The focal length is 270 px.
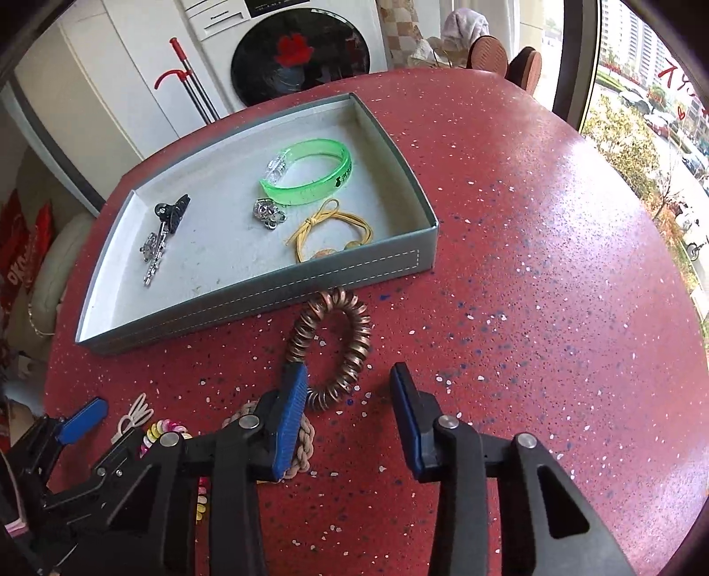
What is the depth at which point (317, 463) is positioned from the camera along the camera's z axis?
117 millimetres

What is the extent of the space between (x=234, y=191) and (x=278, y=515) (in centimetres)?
24.9

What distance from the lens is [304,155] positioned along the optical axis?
0.219 metres

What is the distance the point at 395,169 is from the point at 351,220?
4.6 cm

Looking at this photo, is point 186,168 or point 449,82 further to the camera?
point 449,82

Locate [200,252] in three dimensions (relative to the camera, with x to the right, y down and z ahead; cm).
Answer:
(-11.8, -4.0, 19.3)

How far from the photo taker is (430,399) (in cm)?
9.0

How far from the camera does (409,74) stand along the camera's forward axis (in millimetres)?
305

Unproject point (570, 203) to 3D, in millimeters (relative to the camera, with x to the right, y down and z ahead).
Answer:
(180, -80, 153)

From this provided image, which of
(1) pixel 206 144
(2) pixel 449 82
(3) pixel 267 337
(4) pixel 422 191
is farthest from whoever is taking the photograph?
(2) pixel 449 82

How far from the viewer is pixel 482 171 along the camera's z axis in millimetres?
182

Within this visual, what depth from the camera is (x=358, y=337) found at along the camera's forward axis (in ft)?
0.437

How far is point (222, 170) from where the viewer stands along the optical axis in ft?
0.807

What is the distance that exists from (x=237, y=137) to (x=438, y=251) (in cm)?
23.8

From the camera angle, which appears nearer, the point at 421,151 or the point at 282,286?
the point at 282,286

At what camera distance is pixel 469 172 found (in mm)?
183

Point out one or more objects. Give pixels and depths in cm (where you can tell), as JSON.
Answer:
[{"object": "grey tray", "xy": [266, 293], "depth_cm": 13.9}, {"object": "yellow elastic", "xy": [328, 226], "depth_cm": 17.5}, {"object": "copper spiral hair tie", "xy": [333, 346]}]

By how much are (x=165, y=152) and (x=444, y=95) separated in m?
0.459
